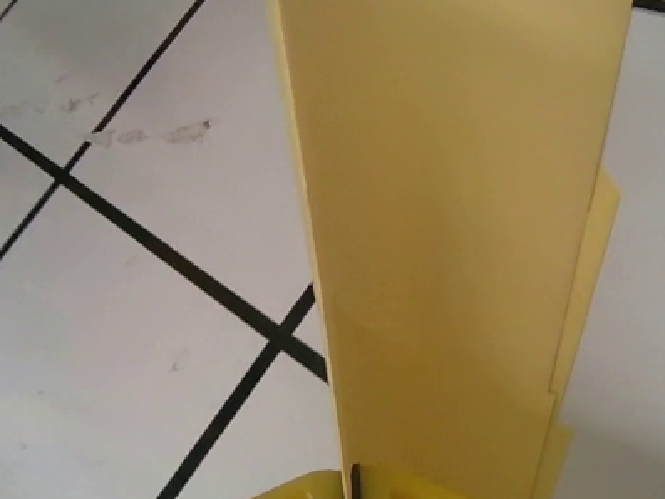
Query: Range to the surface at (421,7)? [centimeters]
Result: Relative to the camera, the surface at (421,7) sits at a depth of 15.2 cm.
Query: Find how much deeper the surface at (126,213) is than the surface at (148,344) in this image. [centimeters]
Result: Along the depth axis, the surface at (126,213) lies beyond the surface at (148,344) by 2.3 cm.
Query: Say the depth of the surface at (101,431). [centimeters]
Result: The surface at (101,431) lies at roughly 14.9 cm from the camera.
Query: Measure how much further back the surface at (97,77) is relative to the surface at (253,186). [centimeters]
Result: From the viewpoint, the surface at (97,77) is farther than the surface at (253,186) by approximately 5.1 cm.
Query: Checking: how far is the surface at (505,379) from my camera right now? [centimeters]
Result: The distance from the camera to the surface at (505,379) comes out to 11.4 cm.
